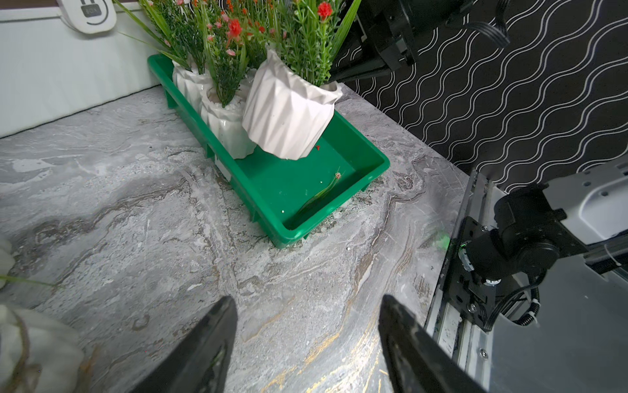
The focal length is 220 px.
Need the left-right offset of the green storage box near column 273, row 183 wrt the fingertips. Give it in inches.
2.3 to the left
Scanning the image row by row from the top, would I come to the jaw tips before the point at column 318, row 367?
yes
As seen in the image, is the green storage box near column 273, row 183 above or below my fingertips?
above
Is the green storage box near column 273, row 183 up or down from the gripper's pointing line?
down
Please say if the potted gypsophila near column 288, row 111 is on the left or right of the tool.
left
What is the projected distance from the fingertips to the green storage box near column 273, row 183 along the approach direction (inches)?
10.1
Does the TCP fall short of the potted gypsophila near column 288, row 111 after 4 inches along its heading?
yes
